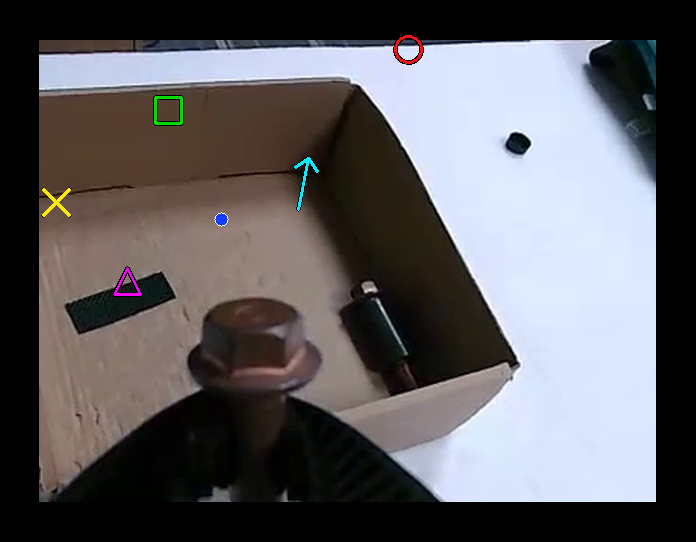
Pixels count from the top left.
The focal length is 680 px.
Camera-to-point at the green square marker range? ~34.0 cm
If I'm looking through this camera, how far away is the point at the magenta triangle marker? ~33.8 cm
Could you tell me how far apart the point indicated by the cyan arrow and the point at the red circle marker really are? ~16.9 cm
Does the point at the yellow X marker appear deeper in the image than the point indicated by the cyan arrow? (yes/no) No
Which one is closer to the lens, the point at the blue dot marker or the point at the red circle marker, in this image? The point at the blue dot marker
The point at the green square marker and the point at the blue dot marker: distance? ~6.7 cm
